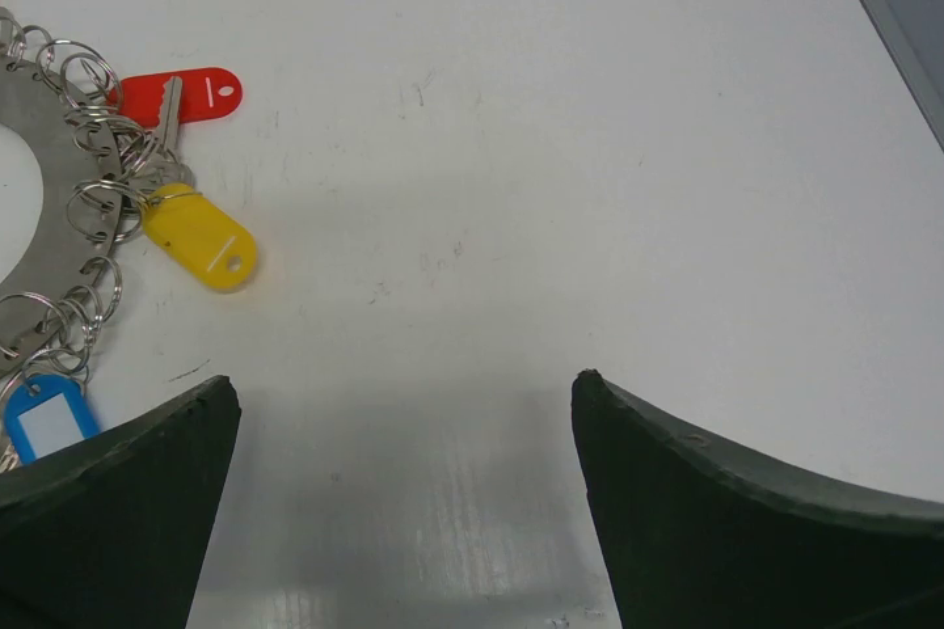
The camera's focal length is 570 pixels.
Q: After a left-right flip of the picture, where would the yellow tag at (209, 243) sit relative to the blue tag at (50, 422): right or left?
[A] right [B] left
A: B
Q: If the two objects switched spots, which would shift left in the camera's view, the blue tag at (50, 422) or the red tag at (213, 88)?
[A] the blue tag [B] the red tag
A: B
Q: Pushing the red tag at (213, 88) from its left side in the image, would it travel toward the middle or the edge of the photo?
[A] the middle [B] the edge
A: A
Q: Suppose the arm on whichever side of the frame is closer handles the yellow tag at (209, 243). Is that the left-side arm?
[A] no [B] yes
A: B
